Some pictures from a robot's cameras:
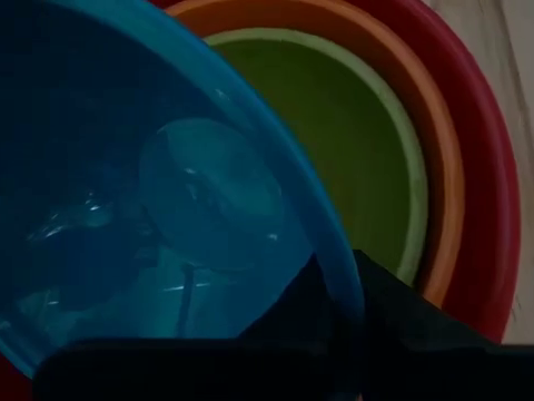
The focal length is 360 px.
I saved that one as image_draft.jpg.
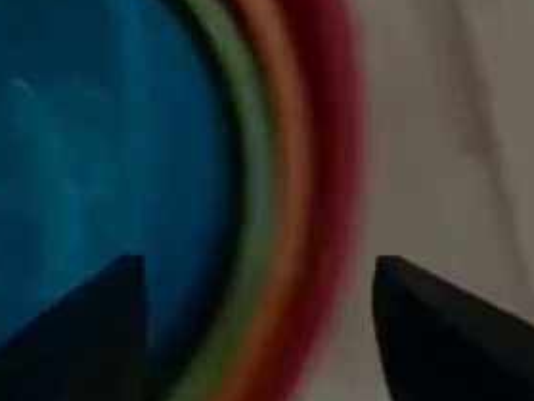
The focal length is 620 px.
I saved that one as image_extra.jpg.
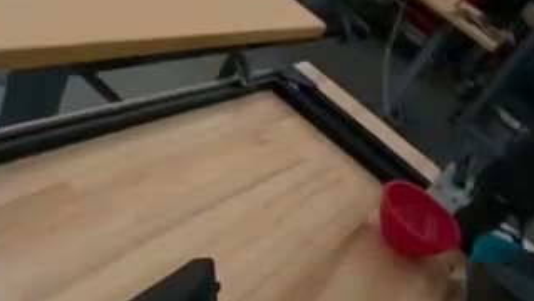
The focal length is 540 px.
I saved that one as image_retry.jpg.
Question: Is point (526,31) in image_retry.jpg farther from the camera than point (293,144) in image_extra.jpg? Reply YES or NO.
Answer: YES

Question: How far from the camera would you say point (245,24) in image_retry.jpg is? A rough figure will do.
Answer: around 90 cm

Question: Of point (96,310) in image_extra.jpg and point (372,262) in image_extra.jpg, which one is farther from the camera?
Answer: point (372,262) in image_extra.jpg

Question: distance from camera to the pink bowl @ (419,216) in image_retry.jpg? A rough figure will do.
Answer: around 70 cm

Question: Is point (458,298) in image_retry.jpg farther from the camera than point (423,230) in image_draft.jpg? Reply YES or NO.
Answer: YES

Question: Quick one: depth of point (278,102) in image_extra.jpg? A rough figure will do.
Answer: around 15 cm

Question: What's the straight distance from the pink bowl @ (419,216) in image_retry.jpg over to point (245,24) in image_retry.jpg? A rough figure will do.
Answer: around 43 cm

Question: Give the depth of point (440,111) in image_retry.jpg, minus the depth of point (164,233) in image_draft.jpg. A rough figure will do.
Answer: 373 cm

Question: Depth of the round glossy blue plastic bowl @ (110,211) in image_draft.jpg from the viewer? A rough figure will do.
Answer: around 16 cm

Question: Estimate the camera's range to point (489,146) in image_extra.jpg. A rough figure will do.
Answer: around 24 cm

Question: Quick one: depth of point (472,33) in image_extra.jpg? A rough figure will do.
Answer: around 25 cm

